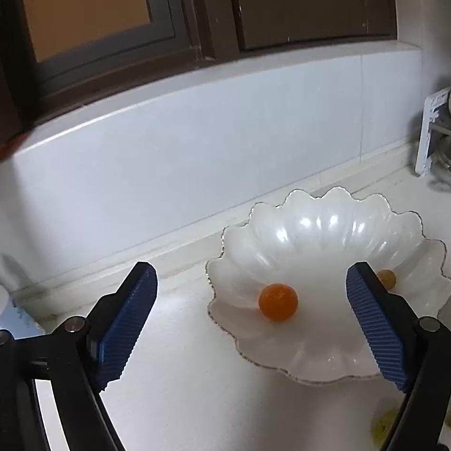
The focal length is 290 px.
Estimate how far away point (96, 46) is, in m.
0.35
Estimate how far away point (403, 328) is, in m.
0.07
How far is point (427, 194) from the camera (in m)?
0.47
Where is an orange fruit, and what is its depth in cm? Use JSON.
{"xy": [277, 301], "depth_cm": 29.9}
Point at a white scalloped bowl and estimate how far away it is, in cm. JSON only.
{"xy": [303, 243], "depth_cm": 39.7}
